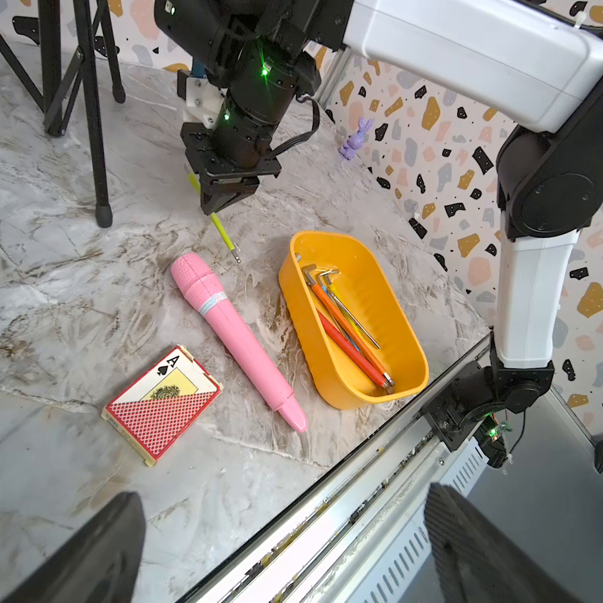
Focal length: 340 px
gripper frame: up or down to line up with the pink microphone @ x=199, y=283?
down
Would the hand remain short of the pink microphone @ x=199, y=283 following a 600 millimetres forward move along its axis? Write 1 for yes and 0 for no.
0
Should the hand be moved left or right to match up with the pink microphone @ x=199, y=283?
left
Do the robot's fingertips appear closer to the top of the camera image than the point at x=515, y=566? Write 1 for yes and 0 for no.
1
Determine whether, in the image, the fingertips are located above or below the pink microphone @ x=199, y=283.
below
